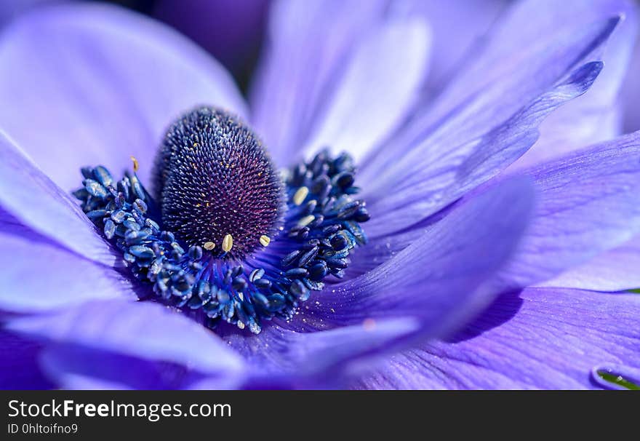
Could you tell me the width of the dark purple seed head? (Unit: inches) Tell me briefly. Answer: That'd be about 0.4 inches.
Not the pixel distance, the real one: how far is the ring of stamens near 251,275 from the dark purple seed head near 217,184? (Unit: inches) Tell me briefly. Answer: Looks like 0.3 inches.
